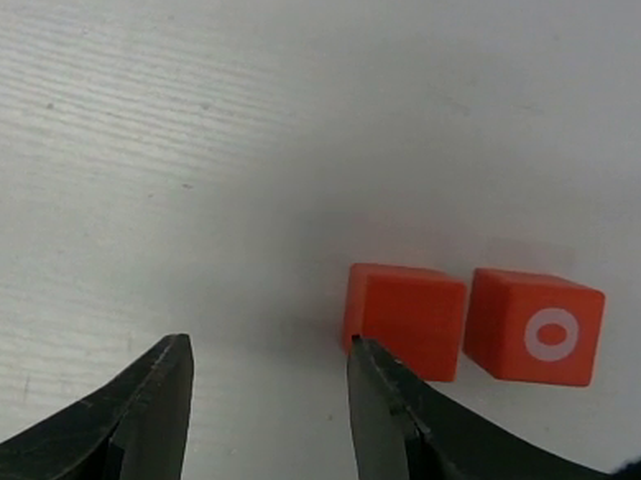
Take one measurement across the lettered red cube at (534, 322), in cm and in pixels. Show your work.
True size ~ 3.1 cm
Endpoints: (526, 380), (541, 275)
Size in pixels = sqrt((541 - 526)**2 + (380 - 275)**2) = 106 px
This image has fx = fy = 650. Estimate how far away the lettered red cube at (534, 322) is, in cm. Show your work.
Distance = focal length * true size / size in pixels = 650 * 3.1 / 106 = 19.0 cm
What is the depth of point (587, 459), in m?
0.224
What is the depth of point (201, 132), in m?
0.204
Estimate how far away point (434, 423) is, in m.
0.091
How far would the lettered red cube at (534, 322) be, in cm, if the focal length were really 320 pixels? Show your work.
Distance = focal length * true size / size in pixels = 320 * 3.1 / 106 = 9.4 cm
